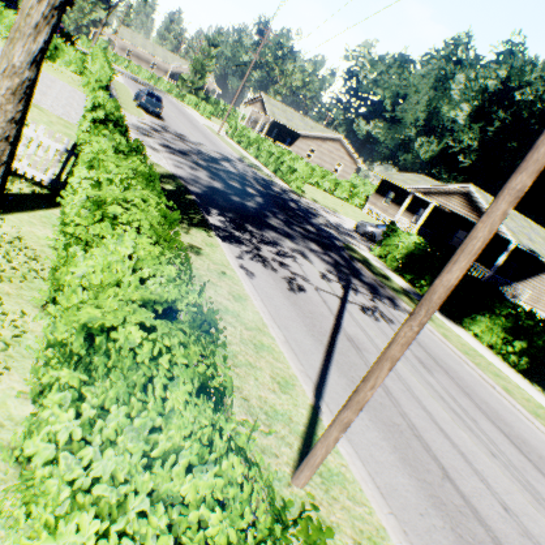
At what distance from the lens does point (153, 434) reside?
2427 millimetres

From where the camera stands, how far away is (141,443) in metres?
2.14

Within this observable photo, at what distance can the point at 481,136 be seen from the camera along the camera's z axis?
181 feet

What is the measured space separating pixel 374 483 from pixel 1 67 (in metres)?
8.71

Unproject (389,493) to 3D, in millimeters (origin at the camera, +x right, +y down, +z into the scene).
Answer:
(1657, 3201, 6775)

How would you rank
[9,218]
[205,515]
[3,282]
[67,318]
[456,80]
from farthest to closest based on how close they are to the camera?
[456,80] > [9,218] > [3,282] > [67,318] > [205,515]

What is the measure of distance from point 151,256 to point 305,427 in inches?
151

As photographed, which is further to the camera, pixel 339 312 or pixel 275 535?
pixel 339 312

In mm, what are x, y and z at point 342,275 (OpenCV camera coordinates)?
(2654, 38, 17013)

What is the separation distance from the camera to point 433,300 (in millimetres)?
4733

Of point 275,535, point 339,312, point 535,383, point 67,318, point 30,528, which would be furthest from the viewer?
point 535,383

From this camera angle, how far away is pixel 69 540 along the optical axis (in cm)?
188

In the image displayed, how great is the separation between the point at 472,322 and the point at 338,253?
632 cm

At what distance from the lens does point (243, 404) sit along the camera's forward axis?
6.39 metres

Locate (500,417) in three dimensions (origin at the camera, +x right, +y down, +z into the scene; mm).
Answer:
(5860, 3715, 12244)

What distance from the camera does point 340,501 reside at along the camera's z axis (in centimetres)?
585

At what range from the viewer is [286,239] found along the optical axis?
57.6 ft

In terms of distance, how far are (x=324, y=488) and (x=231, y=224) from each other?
1056 cm

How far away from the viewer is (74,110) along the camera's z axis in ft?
59.1

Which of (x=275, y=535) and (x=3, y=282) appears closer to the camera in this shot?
(x=275, y=535)

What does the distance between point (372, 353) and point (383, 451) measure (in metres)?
3.82

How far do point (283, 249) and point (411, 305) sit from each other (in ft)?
20.0

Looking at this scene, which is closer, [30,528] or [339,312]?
[30,528]
